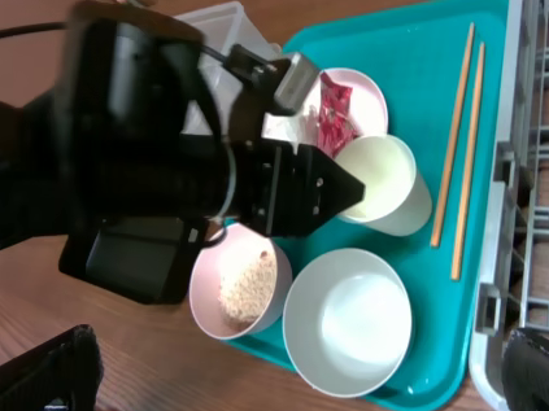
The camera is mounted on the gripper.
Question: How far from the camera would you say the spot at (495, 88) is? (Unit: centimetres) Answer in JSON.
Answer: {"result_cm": 37.9}

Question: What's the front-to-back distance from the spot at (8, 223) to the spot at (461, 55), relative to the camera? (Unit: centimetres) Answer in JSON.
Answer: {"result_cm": 20.0}

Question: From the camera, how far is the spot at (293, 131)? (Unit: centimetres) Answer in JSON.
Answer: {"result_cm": 46.5}

